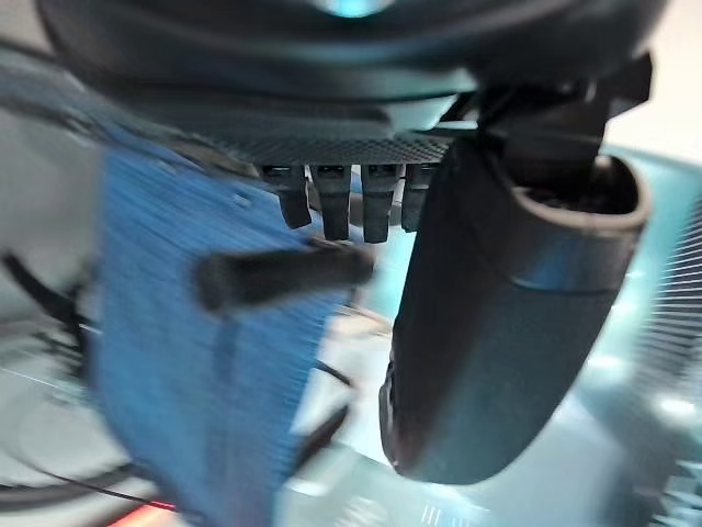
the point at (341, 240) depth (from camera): 6 in.
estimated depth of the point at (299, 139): 3 in.
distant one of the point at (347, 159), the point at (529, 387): The point at (347, 159).
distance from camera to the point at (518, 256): 2 in.
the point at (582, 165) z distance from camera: 2 in.
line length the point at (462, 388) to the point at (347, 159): 2 in.
